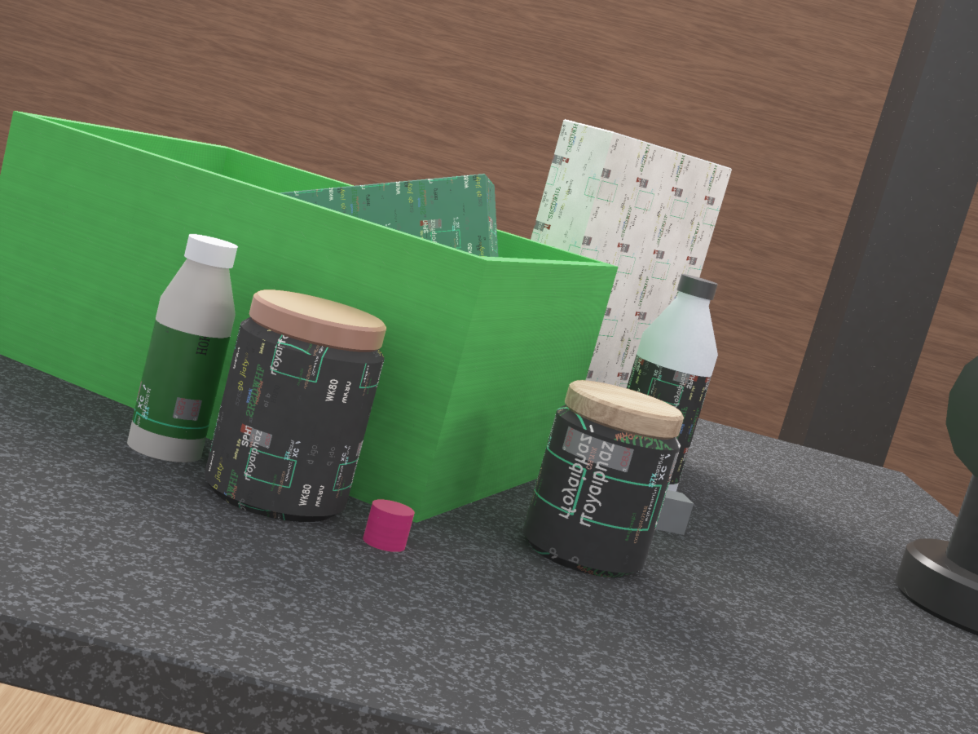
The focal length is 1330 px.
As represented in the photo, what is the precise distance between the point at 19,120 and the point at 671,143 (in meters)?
3.003

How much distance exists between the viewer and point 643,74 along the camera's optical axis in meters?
3.768

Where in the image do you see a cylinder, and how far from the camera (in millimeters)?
(388,525), 762 millimeters

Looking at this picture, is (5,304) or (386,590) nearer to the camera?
(386,590)

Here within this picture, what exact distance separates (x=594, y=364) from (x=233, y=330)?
377 mm

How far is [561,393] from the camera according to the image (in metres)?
1.012

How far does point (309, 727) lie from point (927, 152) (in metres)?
1.798

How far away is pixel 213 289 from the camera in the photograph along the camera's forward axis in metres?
0.808

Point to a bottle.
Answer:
(186, 355)

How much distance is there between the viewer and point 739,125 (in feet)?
12.289

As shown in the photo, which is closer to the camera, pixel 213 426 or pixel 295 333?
pixel 295 333

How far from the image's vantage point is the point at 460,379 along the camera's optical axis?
32.42 inches

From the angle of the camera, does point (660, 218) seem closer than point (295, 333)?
No

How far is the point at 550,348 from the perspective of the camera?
0.958 metres

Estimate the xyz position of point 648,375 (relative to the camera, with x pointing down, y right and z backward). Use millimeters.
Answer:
(7, 125, -1044)

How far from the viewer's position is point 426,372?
0.823m

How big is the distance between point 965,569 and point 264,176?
65.0 cm

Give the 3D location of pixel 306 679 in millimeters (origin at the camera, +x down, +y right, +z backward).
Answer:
(134, -78, -573)

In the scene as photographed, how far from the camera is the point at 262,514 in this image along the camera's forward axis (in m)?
0.765
